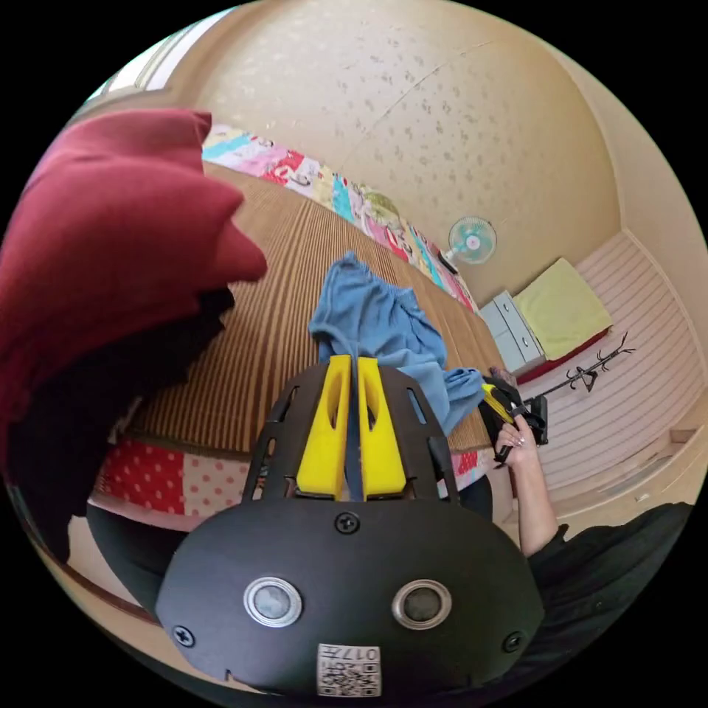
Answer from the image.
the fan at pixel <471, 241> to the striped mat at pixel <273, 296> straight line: 1663 millimetres
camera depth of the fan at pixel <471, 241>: 1346 millimetres
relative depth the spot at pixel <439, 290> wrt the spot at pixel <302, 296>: 644 millimetres
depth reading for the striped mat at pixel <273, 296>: 392 millimetres
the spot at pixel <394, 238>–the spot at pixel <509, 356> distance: 1846 millimetres
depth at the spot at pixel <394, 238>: 1072 millimetres
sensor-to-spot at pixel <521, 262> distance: 1793 millimetres
